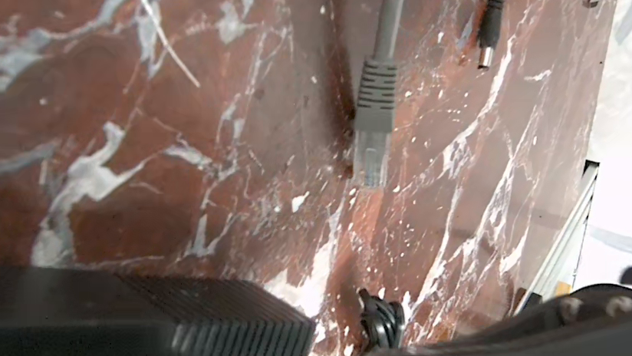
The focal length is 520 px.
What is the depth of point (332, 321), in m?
0.206
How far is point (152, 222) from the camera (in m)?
0.123
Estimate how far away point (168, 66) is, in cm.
11.4
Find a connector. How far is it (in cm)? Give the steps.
Position in the image: (381, 73)
Endpoints: (366, 187), (380, 61)
Apparent size = sqrt((380 - 366)^2 + (187 - 61)^2) = 127 px
True size: about 4.1 cm
Depth = focal length * true size / apparent size = 520 * 4.1 / 127 = 16.8 cm
